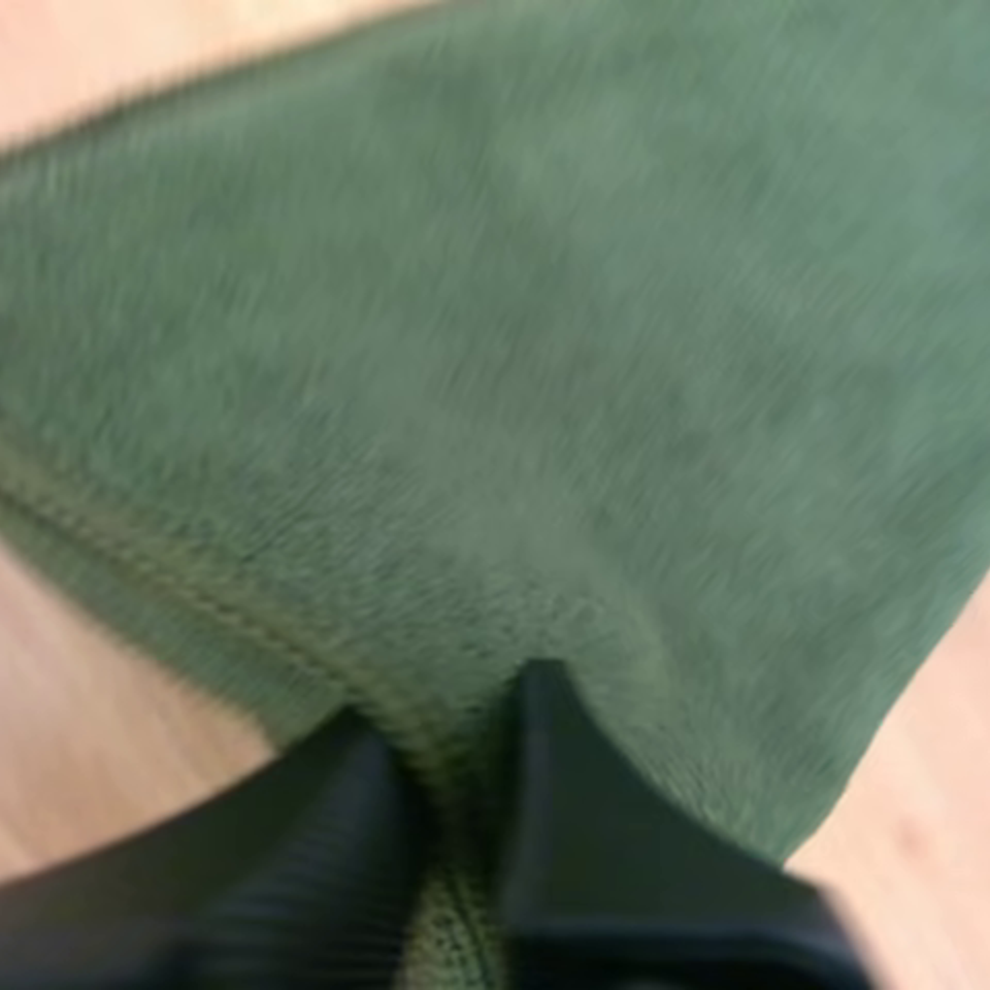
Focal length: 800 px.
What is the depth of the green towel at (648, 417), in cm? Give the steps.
Actual size ≈ 19.9 cm
Endpoints: (305, 51), (900, 686)
Size in pixels = √((900 − 305)² + (686 − 51)²) = 870 px
Depth = focal length × actual size / size in pixels = 800 × 19.9 / 870 = 18.3 cm
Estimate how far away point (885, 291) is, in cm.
22.2
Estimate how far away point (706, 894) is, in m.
0.06
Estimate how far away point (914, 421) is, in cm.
21.7
